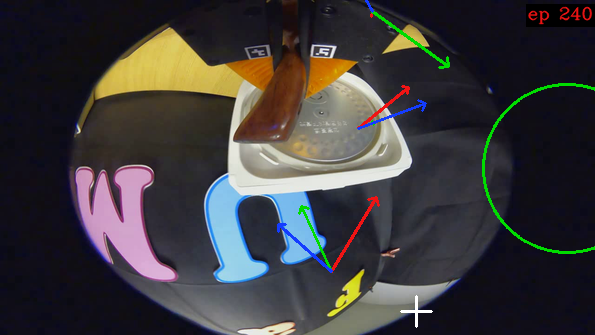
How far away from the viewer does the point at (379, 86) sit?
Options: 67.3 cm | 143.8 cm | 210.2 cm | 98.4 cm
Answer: 67.3 cm
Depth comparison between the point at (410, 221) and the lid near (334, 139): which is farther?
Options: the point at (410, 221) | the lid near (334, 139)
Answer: the point at (410, 221)
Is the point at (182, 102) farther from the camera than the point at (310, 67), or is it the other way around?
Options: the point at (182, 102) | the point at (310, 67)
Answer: the point at (182, 102)
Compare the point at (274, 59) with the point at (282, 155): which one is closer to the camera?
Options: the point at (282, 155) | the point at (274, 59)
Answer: the point at (274, 59)
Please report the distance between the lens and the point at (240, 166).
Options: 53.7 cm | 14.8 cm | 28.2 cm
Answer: 14.8 cm
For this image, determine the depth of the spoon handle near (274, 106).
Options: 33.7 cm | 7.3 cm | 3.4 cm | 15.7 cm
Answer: 7.3 cm
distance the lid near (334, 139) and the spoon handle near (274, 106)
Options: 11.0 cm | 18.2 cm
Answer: 11.0 cm
